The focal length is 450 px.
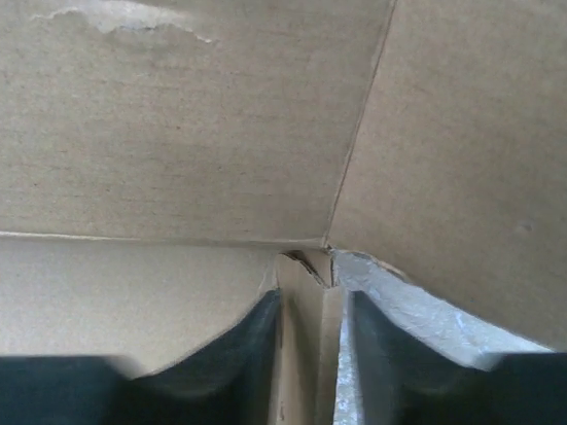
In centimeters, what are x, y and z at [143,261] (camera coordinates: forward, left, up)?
(17.1, 5.1, -1.8)

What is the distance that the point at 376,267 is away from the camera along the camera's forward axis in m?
0.17

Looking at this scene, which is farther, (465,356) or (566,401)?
(465,356)

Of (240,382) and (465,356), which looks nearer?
(240,382)

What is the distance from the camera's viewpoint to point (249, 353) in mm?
90

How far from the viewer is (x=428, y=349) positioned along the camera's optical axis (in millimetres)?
89

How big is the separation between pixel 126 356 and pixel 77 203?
5.9 cm

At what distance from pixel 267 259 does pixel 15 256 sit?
0.09 metres

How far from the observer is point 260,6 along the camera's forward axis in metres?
0.12

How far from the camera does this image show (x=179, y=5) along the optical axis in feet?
0.40

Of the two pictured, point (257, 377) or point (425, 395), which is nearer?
point (425, 395)

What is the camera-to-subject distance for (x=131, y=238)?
17.0 centimetres

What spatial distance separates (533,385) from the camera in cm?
3.2

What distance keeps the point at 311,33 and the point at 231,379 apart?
97 mm

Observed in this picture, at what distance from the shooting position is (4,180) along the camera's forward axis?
0.16m

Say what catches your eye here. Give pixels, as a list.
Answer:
- box (186, 111)

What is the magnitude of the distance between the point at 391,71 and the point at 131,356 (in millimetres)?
136

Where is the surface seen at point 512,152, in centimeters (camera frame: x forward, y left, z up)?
(12.2, -6.6, 1.7)
